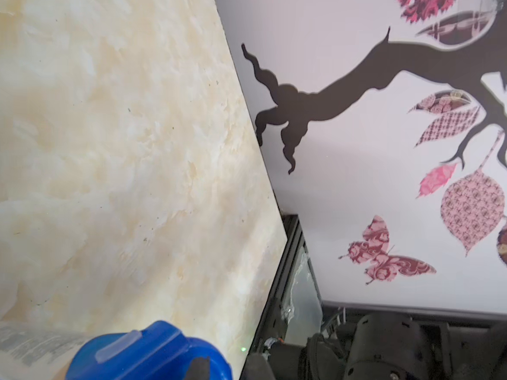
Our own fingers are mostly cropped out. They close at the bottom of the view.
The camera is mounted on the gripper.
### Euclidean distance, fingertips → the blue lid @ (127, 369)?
~3.1 cm.

